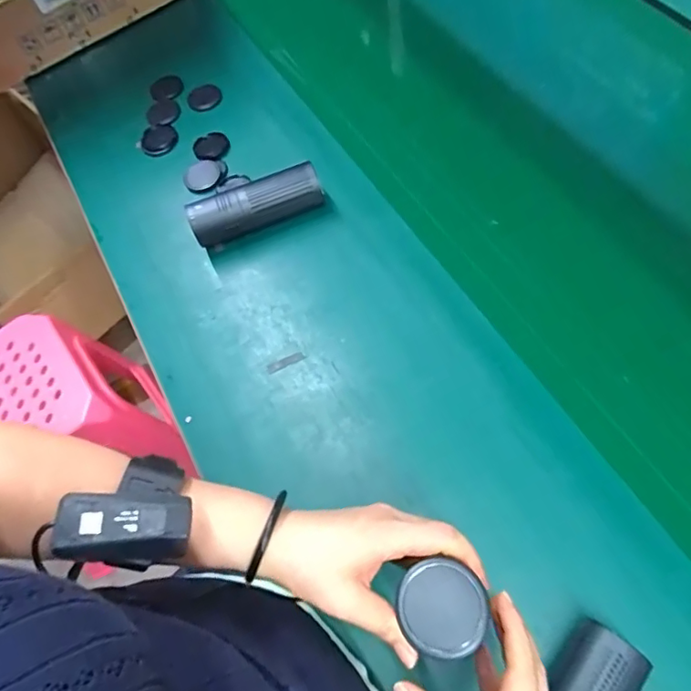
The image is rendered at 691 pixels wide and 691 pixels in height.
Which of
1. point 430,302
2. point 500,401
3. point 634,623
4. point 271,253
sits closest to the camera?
point 634,623

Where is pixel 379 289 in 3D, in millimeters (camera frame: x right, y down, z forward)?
(40, -65, 626)

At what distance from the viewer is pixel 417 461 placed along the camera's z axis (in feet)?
1.762

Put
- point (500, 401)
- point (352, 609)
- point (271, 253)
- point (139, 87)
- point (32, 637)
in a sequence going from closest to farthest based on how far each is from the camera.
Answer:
point (32, 637) < point (352, 609) < point (500, 401) < point (271, 253) < point (139, 87)

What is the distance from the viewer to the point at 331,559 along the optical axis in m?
0.331

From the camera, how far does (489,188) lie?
0.661 m

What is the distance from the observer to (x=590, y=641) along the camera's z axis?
413 millimetres

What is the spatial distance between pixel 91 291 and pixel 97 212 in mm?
640

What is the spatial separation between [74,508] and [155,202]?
1.748 ft

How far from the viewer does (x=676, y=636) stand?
17.74 inches

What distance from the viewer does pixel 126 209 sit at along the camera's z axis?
2.405 ft

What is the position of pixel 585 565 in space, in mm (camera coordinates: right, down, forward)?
(212, 194, 476)

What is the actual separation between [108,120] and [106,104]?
0.146 feet

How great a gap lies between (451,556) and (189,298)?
466mm

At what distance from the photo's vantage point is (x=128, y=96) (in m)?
0.848

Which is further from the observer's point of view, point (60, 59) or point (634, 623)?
point (60, 59)

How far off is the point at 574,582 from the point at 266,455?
311 millimetres

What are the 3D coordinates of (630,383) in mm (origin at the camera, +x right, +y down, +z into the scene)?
(352, 47, 667)

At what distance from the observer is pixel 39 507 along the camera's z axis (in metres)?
0.306

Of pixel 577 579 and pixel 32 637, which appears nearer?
pixel 32 637

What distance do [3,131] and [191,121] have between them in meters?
1.093

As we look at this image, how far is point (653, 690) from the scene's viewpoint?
16.99 inches

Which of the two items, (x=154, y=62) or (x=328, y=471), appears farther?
(x=154, y=62)
